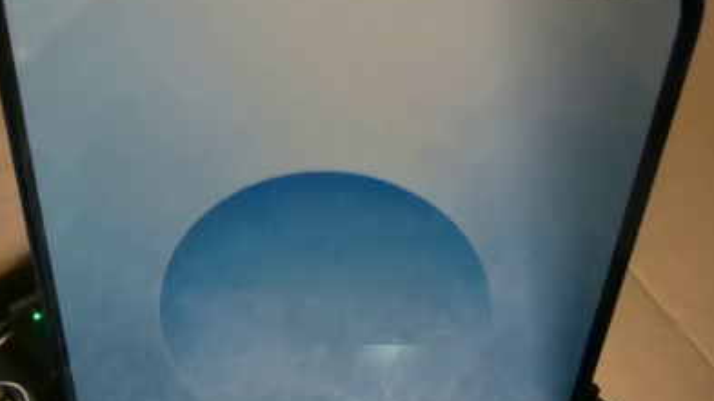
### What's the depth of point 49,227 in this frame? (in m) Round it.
0.08 m

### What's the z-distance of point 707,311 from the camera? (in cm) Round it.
84 cm

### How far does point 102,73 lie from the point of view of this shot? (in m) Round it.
0.07 m

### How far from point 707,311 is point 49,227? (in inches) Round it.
37 in

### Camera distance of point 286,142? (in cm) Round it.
7 cm

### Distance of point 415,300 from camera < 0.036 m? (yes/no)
No

